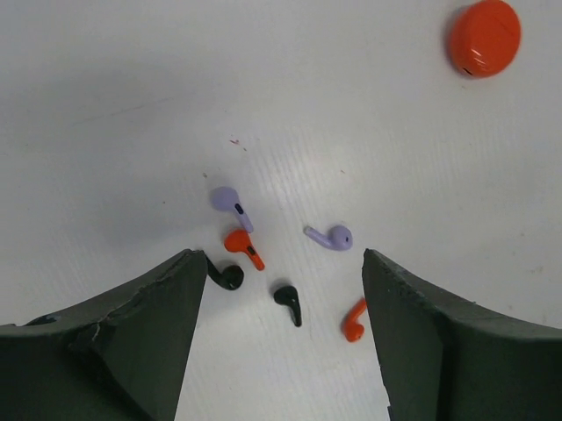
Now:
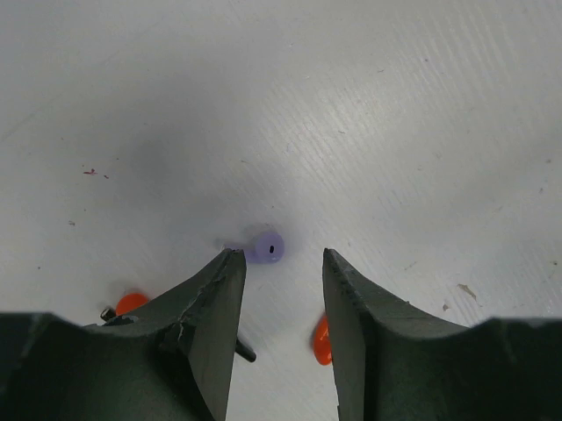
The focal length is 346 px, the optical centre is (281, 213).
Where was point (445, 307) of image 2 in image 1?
hidden
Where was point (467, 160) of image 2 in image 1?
[479, 217]
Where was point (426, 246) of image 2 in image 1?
[440, 270]
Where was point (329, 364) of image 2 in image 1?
[351, 344]
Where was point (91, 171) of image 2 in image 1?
[239, 141]
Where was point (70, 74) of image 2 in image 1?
[254, 68]
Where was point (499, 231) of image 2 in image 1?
[485, 273]
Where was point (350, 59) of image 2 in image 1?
[431, 127]
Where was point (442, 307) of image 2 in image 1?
hidden
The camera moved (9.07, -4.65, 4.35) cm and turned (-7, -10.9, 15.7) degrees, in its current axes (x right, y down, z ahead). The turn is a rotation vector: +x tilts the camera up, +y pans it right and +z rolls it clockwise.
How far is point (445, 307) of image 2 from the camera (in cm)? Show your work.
Same point in image 1: hidden, so can't triangulate
Estimated depth: about 20.2 cm
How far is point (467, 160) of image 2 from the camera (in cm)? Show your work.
Same point in image 1: (479, 217)
Lens distortion: small
Without the rotation = (479, 217) rotated by (7, 10.9, -15.7) degrees = (568, 100)
Shift in x = 568 - 467 = 101 px
Pixels from centre = 568 - 281 = 287 px
Depth = (focal length * move right - pixels from centre * move ahead) / shift = (346 * 9.07 - 287 * 4.35) / 101 = (3138.22 - 1248.45) / 101 = 1889.77 / 101 = 18.7 cm
